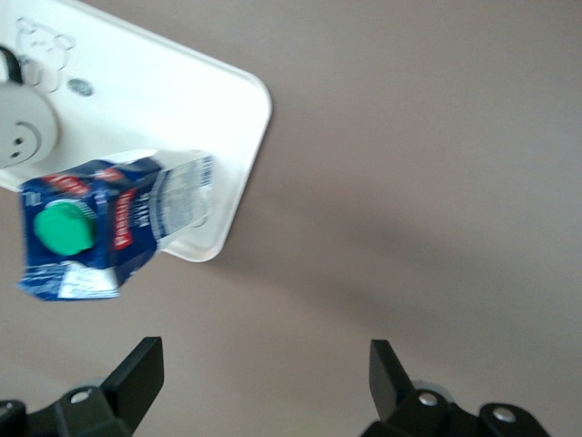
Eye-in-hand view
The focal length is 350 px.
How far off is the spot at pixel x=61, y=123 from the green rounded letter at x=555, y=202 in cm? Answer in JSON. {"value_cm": null}
